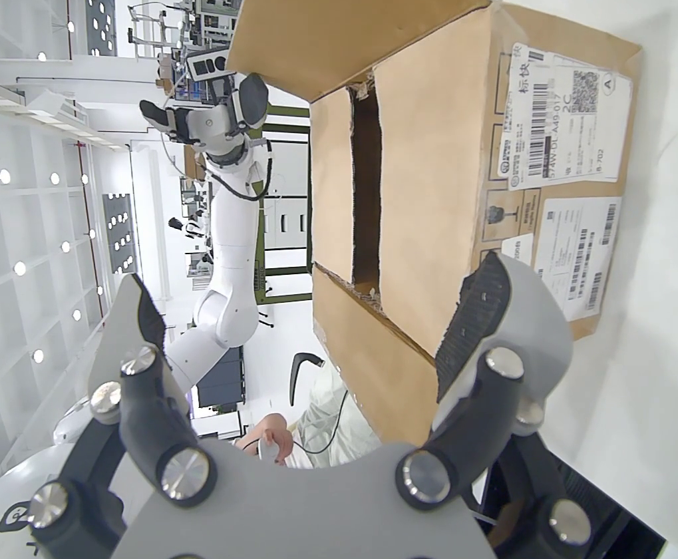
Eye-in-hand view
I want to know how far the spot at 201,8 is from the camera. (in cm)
approx. 340.1 centimetres
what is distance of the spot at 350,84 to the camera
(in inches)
approx. 12.6 inches
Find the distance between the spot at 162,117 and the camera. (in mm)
approx. 348 millimetres
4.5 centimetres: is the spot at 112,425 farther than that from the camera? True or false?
true
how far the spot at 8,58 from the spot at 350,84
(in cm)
approx. 659.0 centimetres
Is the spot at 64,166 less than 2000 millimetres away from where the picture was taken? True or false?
false
